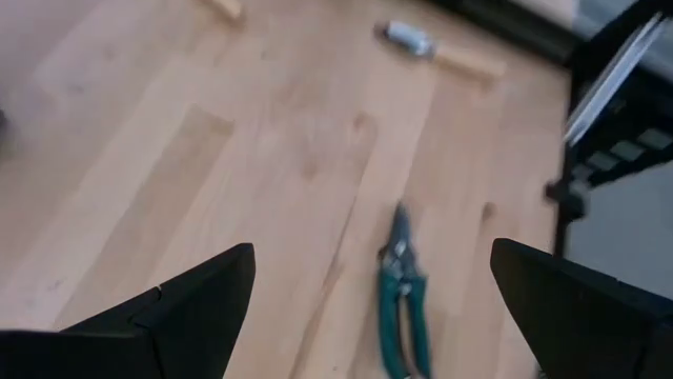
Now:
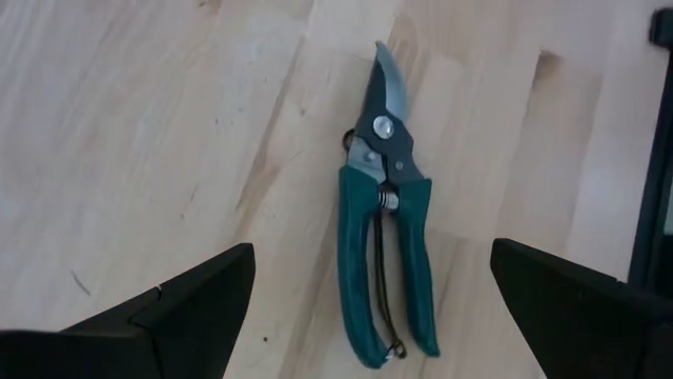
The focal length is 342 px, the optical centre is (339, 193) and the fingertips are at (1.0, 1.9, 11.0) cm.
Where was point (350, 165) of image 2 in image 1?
[383, 268]
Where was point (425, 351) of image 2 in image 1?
out of view
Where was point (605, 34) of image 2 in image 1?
[519, 193]
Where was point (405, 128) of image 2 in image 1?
[412, 249]
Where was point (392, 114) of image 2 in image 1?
[406, 240]
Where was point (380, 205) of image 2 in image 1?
[400, 292]
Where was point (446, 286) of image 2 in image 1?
[438, 342]
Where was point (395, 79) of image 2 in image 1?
[407, 220]
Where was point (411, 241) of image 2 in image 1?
[417, 313]
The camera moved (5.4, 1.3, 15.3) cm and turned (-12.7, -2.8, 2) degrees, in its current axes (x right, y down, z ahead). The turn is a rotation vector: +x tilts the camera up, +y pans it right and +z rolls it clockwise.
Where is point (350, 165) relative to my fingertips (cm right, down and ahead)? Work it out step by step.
In image 1: (383, 268)
Lens distortion: small
Corrected for the turn = (383, 268) rotated by (12.7, 2.8, -2) degrees = (400, 189)
Disparity in x = 400 - 350 = 50 px
Pixels from centre = 400 - 339 = 61 px
Depth = (focal length * move right - pixels from centre * move ahead) / disparity = (342 * 5.4 - 61 * 15.3) / 50 = (1846.8 - 933.3) / 50 = 913.5 / 50 = 18.3 cm
Right of the camera = (x - centre x) * depth / focal length = (350 - 339) * 18.3 / 342 = 0.6 cm
Down from the camera = (y - centre y) * depth / focal length = (165 - 193) * 18.3 / 342 = -1.5 cm
From the fingertips = (right, down, depth) - fingertips = (0.6, -1.5, 18.3) - (1.0, 1.9, 11.0) = (-0.4, -3.4, 7.3) cm
Between the fingers? no
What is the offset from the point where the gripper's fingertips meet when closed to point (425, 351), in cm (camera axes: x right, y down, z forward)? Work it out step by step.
In image 1: out of view, so can't triangulate
Depth by eye: about 17.4 cm
Right of the camera = (x - centre x) * depth / focal length = (425 - 339) * 17.4 / 342 = 4.4 cm
Down from the camera = (y - centre y) * depth / focal length = (351 - 193) * 17.4 / 342 = 8.0 cm
From the fingertips = (right, down, depth) - fingertips = (4.4, 8.0, 17.4) - (1.0, 1.9, 11.0) = (3.4, 6.1, 6.4) cm
Between the fingers? no
